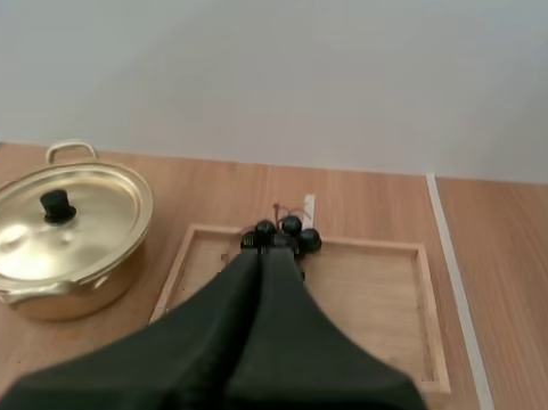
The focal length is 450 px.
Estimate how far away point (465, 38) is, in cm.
49.9
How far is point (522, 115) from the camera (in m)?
0.556
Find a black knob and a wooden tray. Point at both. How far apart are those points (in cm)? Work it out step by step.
Black knob: at (55, 202), depth ≈ 39.9 cm
Wooden tray: at (371, 286), depth ≈ 45.3 cm
Offset across the image ≈ 30.8 cm
Depth offset = 45.3 - 39.9 = 5.4 cm
Total distance = √(offset across the image² + depth offset²) = √(30.8² + 5.4²) = 31.3 cm
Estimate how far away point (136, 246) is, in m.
0.404
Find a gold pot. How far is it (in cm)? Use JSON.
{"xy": [52, 244], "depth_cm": 39.2}
